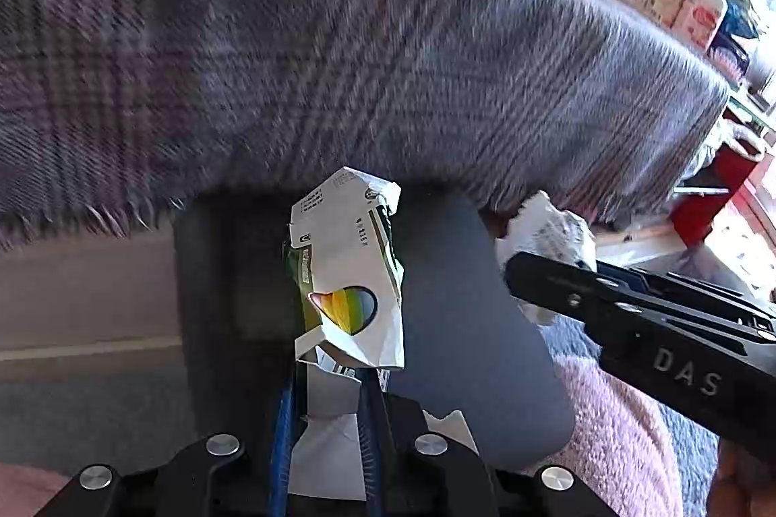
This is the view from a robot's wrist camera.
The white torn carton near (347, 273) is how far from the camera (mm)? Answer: 129 mm
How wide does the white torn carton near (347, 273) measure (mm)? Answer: 37 mm
